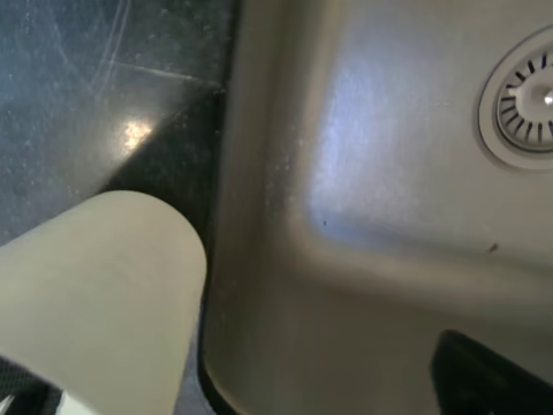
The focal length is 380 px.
The surface at <498, 363> sits 0.08 metres from the camera.
Along the camera's viewing axis, the surface at <48, 102> is 0.13 metres out.
Measured point to point, the surface at <270, 110> and the surface at <510, 352> are 0.14 metres apart.
